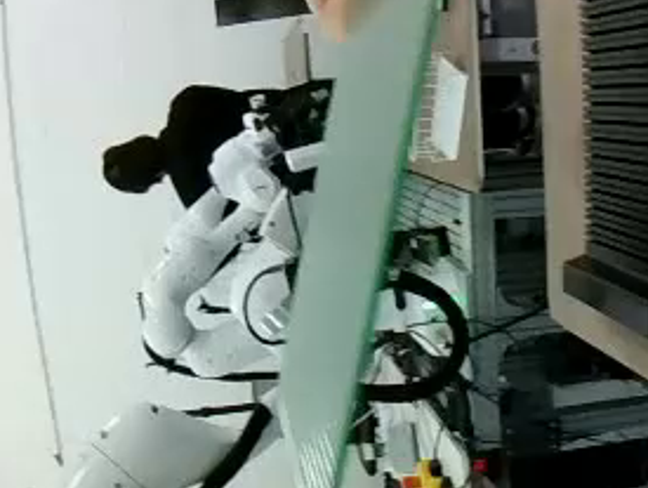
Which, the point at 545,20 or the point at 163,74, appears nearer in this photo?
the point at 545,20

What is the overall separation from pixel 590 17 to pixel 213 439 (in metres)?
0.57

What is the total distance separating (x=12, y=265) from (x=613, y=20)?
482.5 centimetres

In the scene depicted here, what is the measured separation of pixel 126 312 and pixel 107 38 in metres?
1.71

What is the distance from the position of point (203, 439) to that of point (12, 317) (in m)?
4.56

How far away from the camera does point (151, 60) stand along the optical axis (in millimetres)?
4956

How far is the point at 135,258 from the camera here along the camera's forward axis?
520.9 cm

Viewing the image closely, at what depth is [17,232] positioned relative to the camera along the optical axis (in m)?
4.95

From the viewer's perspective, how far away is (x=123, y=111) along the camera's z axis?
4988 millimetres

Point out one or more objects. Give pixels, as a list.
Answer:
- PCB (368, 192)

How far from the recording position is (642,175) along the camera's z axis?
2.128 ft

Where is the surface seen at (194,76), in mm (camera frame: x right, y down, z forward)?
(-787, -1021, 5046)

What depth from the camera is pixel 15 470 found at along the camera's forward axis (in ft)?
17.23

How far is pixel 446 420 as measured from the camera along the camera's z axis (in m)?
2.01

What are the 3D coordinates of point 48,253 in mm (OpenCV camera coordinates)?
(-1700, 38, 5044)

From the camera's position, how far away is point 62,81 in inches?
191.18
